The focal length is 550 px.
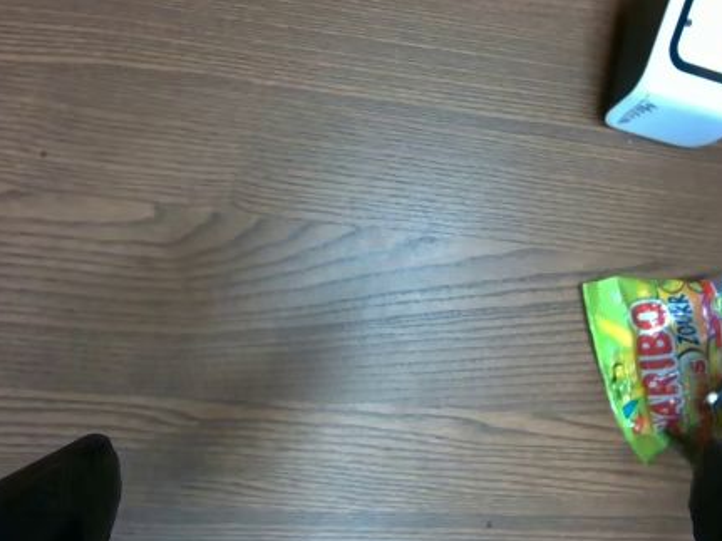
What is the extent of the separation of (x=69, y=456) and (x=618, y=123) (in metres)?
0.409

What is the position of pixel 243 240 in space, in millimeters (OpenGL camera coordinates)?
(-76, 20, -365)

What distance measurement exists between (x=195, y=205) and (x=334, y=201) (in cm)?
9.0

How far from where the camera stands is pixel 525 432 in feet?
1.253

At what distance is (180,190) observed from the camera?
1.187 ft

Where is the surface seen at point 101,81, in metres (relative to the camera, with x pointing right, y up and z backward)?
(-0.165, 0.121, -0.359)

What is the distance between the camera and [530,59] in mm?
395

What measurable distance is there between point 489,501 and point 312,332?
6.84 inches

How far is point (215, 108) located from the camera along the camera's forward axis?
0.367 metres

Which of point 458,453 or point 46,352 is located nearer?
point 46,352

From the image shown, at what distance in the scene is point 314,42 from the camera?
376 millimetres

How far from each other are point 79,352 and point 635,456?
0.393 metres

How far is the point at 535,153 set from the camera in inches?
15.42

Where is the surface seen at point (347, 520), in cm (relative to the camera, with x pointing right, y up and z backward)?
(-0.8, -16.8, -36.4)

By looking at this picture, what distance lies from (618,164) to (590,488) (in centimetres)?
24.2

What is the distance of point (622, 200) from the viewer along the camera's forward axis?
398mm

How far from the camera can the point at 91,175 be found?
14.02 inches

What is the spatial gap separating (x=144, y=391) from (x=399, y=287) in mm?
177

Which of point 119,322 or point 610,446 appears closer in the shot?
point 119,322

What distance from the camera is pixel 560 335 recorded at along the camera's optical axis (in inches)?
15.28
